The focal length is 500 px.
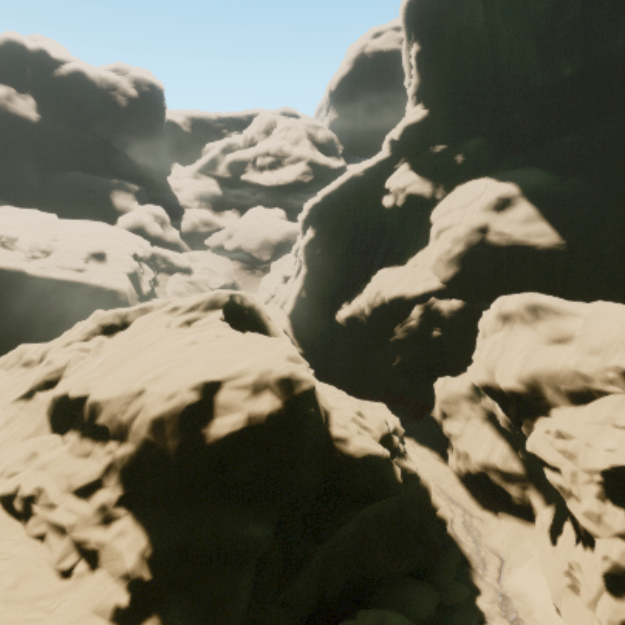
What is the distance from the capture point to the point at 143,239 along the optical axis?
206ft

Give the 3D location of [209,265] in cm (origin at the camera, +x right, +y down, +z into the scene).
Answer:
(-1424, -659, 6656)

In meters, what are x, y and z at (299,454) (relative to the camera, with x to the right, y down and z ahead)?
(-0.36, 3.38, 12.13)

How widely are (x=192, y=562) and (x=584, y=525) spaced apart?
14.3 meters

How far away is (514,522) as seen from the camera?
25794mm

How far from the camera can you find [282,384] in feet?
40.8

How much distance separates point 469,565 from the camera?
77.0 ft

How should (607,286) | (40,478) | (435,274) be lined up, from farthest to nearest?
(435,274), (607,286), (40,478)

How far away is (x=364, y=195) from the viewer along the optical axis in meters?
44.6

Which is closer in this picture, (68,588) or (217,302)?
(68,588)

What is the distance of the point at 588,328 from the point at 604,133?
20.0 metres

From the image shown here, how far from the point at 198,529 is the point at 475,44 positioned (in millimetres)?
42901

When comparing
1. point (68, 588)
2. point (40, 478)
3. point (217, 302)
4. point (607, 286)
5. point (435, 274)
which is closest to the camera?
point (68, 588)

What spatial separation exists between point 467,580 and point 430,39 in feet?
130

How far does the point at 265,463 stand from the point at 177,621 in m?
3.74

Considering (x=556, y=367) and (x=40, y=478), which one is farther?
(x=556, y=367)

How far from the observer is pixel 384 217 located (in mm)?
43412

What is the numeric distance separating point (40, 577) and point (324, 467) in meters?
7.17

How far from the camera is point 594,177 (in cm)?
3399

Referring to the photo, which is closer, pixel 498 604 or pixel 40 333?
pixel 498 604

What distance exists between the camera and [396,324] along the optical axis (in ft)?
124

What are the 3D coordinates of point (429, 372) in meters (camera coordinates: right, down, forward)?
(8.02, 4.05, 35.47)

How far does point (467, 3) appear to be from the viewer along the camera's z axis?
39.9m
